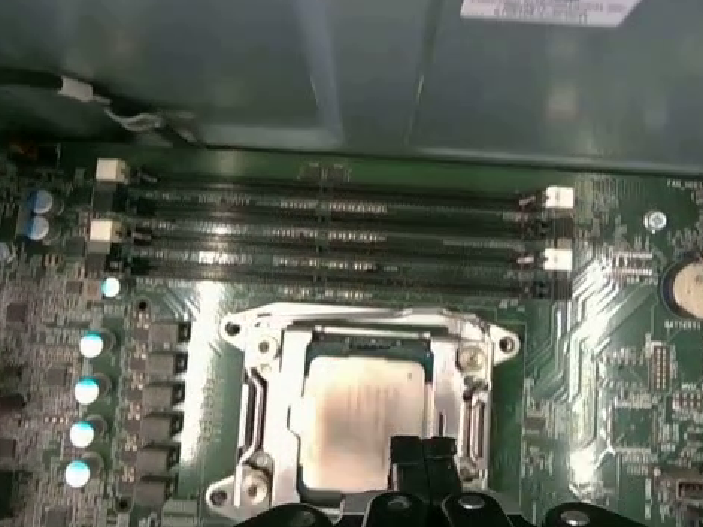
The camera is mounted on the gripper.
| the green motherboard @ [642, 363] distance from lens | 20.2 centimeters. |
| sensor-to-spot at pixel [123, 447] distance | 20.5 centimeters. |
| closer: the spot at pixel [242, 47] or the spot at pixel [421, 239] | The spot at pixel [242, 47]. |
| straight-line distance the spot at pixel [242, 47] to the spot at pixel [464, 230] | 10.2 centimeters. |
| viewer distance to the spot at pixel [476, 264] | 20.4 centimeters. |
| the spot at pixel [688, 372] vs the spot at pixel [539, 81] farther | The spot at pixel [688, 372]. |
